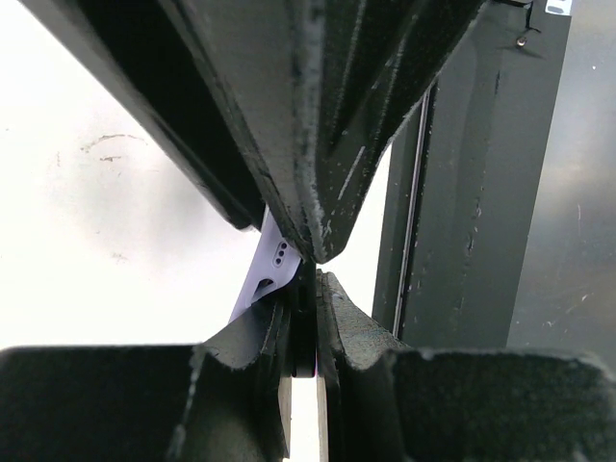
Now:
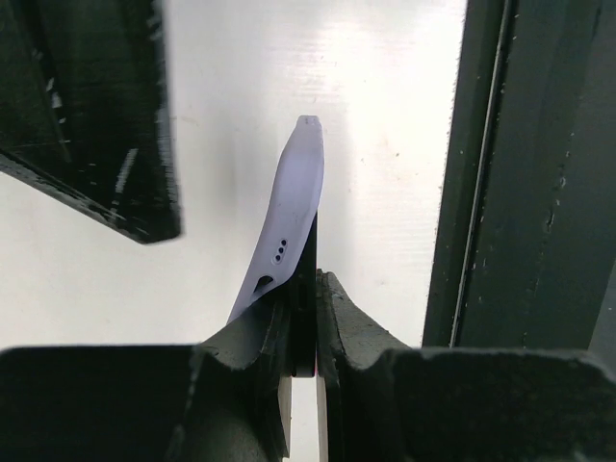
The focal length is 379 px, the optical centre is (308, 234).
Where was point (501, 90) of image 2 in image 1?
[429, 131]
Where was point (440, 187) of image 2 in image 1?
[381, 214]
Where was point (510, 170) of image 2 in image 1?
[437, 201]
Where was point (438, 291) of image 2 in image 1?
[379, 313]
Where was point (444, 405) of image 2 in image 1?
on the gripper
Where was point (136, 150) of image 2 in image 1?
moved
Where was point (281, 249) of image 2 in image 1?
moved
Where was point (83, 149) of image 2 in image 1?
moved
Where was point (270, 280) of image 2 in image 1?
moved
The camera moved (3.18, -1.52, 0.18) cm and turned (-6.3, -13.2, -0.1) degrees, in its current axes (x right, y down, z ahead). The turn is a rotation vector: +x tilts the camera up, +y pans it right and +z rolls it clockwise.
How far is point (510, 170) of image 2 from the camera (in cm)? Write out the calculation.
In image 1: (437, 201)
Lens distortion: small
With the camera's turn undone = (437, 201) rotated by (6.3, 13.2, 0.1) degrees = (548, 152)
Shift in x = 548 - 510 = 38 px
Pixels from centre = 548 - 308 = 240 px
Depth = (focal length * move right - pixels from centre * move ahead) / shift = (379 * 3.18 - 240 * 0.18) / 38 = (1205.22 - 43.2) / 38 = 1162.02 / 38 = 30.6 cm
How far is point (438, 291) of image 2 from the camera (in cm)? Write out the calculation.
In image 1: (379, 313)
Lens distortion: small
With the camera's turn undone = (379, 313) rotated by (6.3, 13.2, 0.1) degrees = (473, 275)
Shift in x = 473 - 438 = 35 px
Pixels from centre = 473 - 308 = 165 px
Depth = (focal length * move right - pixels from centre * move ahead) / shift = (379 * 3.18 - 165 * 0.18) / 35 = (1205.22 - 29.7) / 35 = 1175.52 / 35 = 33.6 cm
